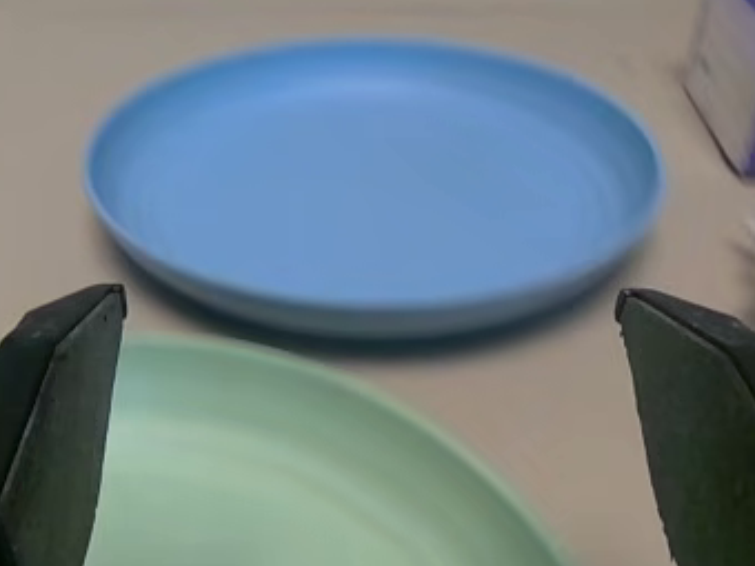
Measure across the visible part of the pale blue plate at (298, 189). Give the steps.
Real span ≈ 17.9 cm
Endpoints: (87, 189), (662, 189)
Apparent span = 662 - 87 = 575 px
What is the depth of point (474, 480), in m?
0.178
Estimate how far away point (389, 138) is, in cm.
34.1
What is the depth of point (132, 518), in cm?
19.3
